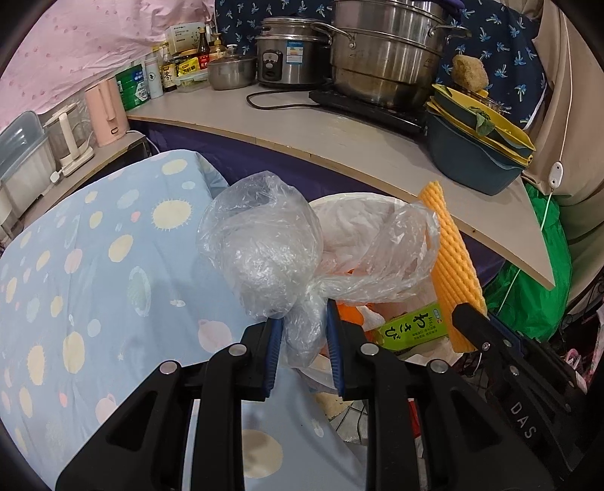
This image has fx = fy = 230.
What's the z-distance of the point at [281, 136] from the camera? 38.9 centimeters, roughly.
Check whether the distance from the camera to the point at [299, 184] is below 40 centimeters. No
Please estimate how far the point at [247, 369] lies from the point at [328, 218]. roughly 26.7 centimeters
